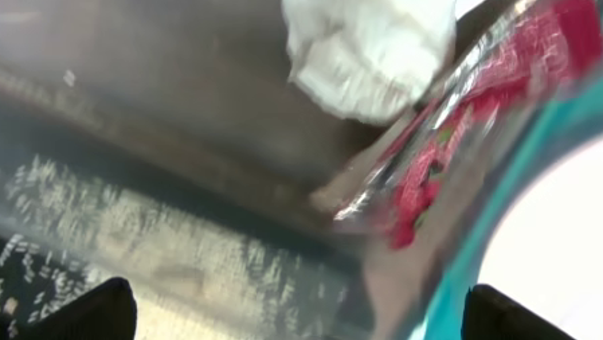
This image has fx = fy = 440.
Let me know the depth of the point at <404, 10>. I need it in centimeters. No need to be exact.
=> Around 15 cm.
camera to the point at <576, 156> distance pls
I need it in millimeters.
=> Around 202 mm.
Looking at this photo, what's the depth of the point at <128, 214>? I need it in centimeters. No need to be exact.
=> Around 25 cm.
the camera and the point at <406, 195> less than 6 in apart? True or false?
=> False.
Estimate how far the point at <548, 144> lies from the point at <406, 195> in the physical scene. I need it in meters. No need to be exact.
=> Around 0.07 m.
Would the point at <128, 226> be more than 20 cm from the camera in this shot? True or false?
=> True.
